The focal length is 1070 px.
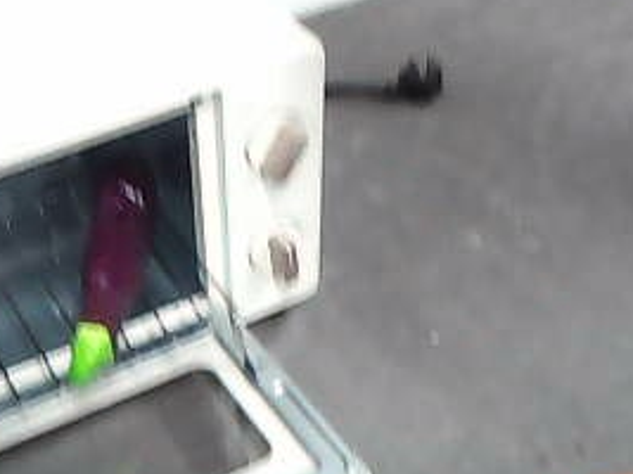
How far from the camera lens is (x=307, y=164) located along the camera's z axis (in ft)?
2.049

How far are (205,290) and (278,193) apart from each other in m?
0.078

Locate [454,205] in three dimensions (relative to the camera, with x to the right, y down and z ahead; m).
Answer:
(0.099, -0.022, 0.816)

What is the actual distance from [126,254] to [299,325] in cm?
15.6

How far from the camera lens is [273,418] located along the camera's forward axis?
600 millimetres

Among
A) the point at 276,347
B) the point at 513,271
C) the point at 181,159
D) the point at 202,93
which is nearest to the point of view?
the point at 202,93

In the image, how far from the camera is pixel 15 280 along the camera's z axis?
2.272 ft

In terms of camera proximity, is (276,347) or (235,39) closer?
(235,39)

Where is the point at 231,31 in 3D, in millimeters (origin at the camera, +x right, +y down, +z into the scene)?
(-47, -110, 593)

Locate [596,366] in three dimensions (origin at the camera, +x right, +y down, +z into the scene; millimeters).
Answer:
(172, 82, 694)

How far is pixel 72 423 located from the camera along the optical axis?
64.8 cm

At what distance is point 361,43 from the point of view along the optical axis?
3.251 feet

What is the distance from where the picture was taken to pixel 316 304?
0.733m

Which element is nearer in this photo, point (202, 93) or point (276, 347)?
point (202, 93)

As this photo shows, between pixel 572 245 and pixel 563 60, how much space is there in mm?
241

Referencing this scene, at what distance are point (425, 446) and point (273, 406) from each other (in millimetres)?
98

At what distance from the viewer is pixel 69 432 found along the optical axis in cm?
64.1

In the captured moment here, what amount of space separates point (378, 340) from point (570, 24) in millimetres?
431

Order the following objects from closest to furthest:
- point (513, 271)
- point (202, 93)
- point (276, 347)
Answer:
point (202, 93), point (276, 347), point (513, 271)

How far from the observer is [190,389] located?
672 millimetres

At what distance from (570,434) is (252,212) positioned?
0.228 metres

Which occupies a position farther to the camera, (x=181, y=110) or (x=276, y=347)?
(x=276, y=347)

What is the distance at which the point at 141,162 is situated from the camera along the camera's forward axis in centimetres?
67.0
